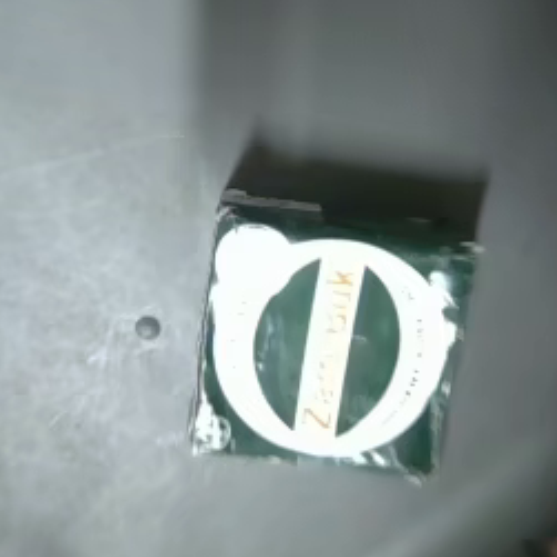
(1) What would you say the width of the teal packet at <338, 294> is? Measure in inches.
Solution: Something like 2.4in.
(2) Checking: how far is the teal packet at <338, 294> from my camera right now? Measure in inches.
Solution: I'd estimate 6.7in.
